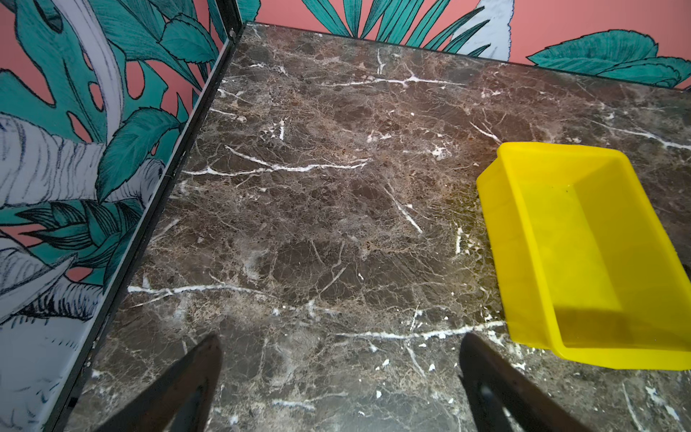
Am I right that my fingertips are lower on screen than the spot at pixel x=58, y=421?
No.
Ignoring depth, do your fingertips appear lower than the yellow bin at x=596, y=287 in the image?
Yes.
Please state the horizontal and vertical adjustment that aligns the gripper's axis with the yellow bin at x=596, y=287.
Go 34.8 cm right and 14.7 cm down.
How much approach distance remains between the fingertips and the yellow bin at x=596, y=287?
I'd say 18.7 cm.
